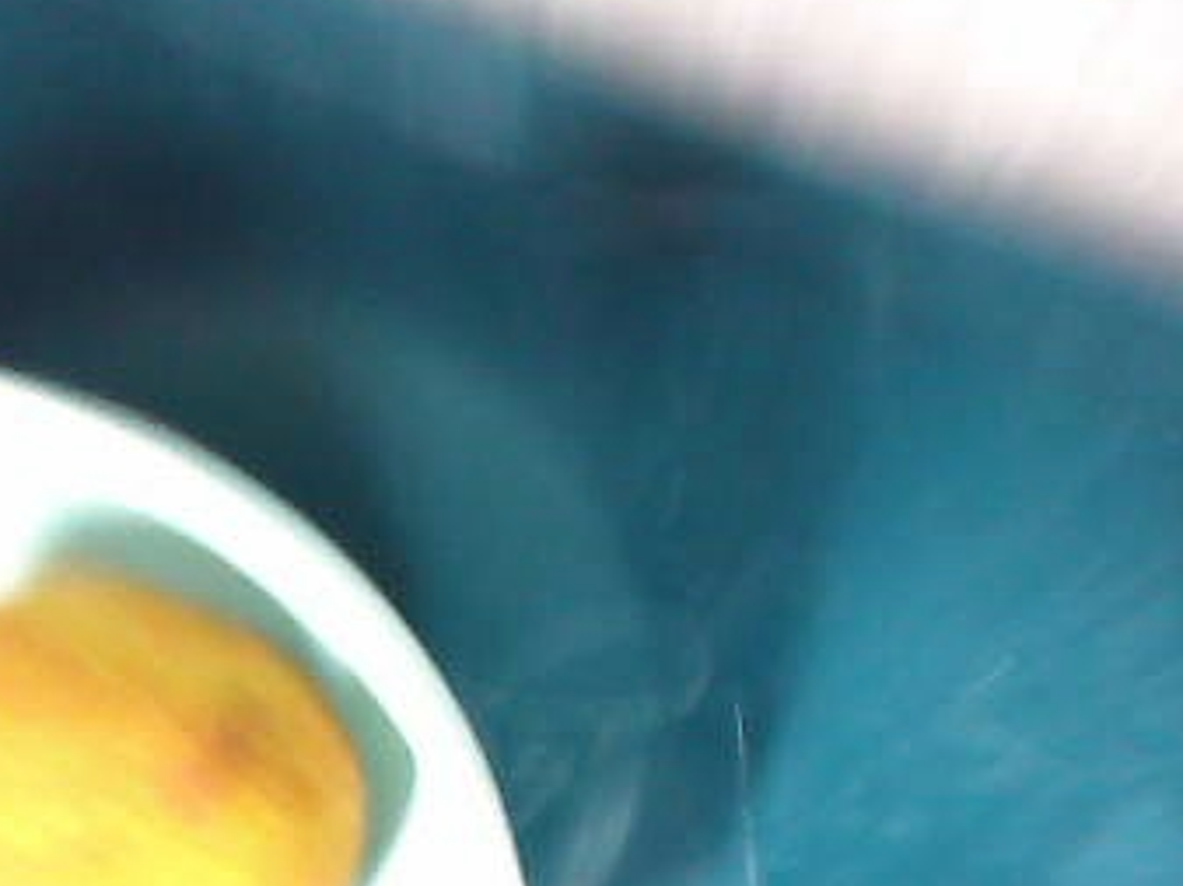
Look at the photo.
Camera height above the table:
17.8 cm
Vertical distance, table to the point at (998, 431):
0.0 cm
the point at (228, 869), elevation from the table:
3.8 cm
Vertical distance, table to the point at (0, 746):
4.1 cm
